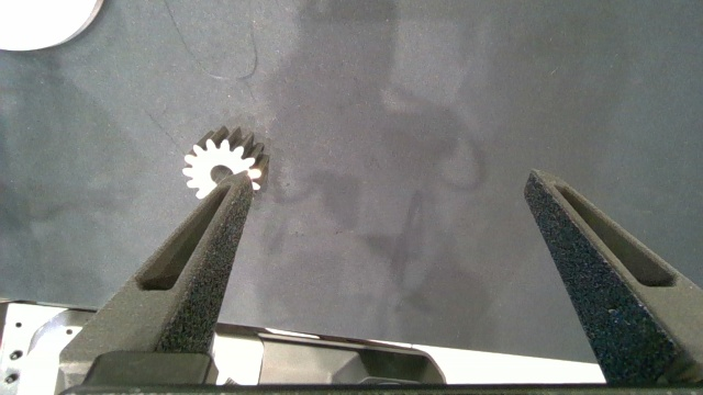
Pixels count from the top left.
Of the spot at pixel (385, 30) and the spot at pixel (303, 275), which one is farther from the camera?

The spot at pixel (303, 275), by depth.

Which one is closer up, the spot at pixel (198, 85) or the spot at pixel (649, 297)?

Pretty sure it's the spot at pixel (649, 297).

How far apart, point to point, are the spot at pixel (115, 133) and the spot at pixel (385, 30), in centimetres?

Around 20.0 cm, point to point.

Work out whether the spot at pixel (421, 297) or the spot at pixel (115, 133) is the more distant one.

My answer is the spot at pixel (421, 297).

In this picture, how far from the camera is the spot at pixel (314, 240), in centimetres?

The camera is 29.8 cm from the spot at pixel (314, 240).

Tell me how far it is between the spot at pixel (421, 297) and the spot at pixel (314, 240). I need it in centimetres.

approx 11.6 cm

